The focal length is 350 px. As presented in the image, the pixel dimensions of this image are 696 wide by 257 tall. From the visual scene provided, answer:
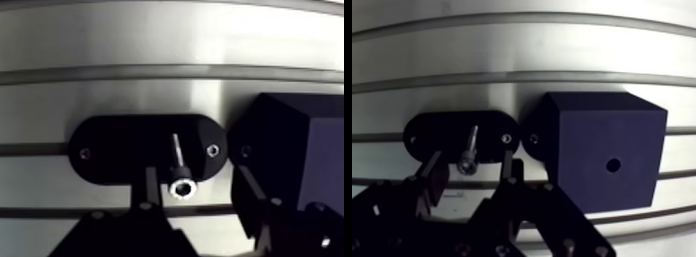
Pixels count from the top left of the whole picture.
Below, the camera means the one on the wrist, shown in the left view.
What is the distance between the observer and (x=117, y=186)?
0.234 meters

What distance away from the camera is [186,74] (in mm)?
226

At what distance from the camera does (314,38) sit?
22.3 centimetres

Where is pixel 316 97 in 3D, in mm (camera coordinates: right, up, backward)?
(97, 21, -216)

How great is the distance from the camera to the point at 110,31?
206 mm

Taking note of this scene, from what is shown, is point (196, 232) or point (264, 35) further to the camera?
point (196, 232)

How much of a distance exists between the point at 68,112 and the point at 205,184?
0.107m

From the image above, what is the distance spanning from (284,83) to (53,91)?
0.155m

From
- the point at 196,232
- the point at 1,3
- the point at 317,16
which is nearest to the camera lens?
the point at 1,3

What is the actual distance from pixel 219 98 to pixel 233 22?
0.052m

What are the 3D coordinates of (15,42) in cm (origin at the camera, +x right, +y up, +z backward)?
(-9.8, 5.6, -19.9)

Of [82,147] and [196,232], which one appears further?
[196,232]

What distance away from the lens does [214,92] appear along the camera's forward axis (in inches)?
8.87

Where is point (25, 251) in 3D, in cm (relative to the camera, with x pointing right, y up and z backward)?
(-11.3, -9.6, -23.9)

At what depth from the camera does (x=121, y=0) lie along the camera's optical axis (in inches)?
8.01

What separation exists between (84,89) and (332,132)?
0.149 m

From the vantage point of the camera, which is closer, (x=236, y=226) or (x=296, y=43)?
(x=296, y=43)

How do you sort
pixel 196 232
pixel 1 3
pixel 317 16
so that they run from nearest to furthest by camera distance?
pixel 1 3
pixel 317 16
pixel 196 232

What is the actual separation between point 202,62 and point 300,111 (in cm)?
7.3

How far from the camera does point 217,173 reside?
9.01 inches

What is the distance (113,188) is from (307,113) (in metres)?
0.138

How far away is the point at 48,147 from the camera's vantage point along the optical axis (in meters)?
0.226

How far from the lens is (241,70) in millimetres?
229
